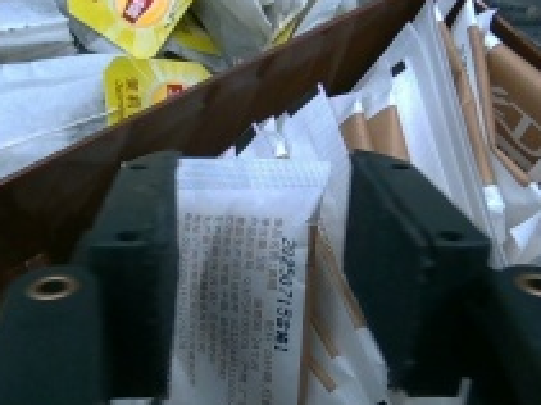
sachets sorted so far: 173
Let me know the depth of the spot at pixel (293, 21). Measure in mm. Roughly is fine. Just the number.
146
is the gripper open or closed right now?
open, jaws apart
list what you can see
white and brown packets, tea bags with yellow tags, brown divider, black gripper jaws
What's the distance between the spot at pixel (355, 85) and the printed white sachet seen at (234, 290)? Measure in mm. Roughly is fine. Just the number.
60
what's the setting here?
a brown divided box or tray
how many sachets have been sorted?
173 sachets
